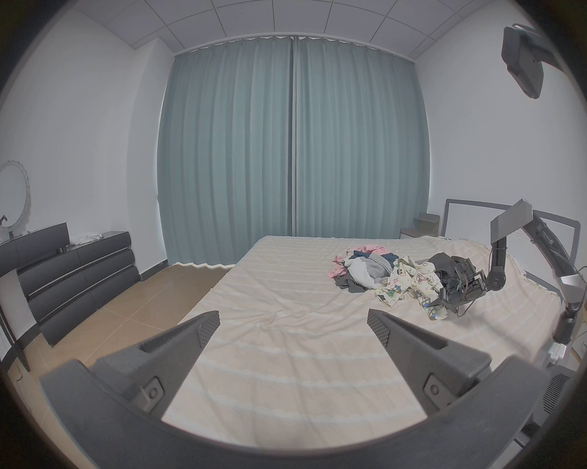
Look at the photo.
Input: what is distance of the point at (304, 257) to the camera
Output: 99.0 centimeters
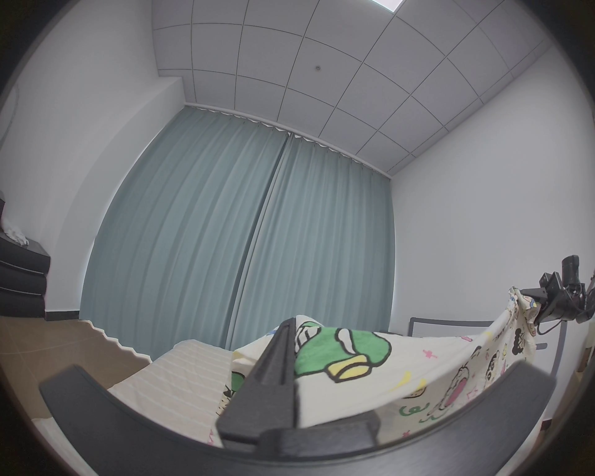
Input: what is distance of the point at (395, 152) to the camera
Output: 186.3 centimeters
